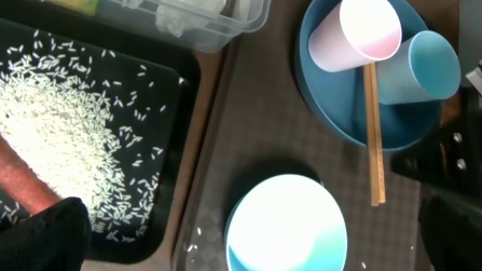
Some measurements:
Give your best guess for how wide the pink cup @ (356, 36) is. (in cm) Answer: 9.5 centimetres
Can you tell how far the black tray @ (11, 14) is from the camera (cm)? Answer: 30.9 centimetres
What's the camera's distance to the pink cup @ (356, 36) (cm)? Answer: 35.6 centimetres
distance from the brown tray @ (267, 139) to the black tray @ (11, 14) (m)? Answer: 0.270 metres
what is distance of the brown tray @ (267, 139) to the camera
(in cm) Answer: 37.7 centimetres
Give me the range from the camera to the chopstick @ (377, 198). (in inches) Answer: 13.0 inches
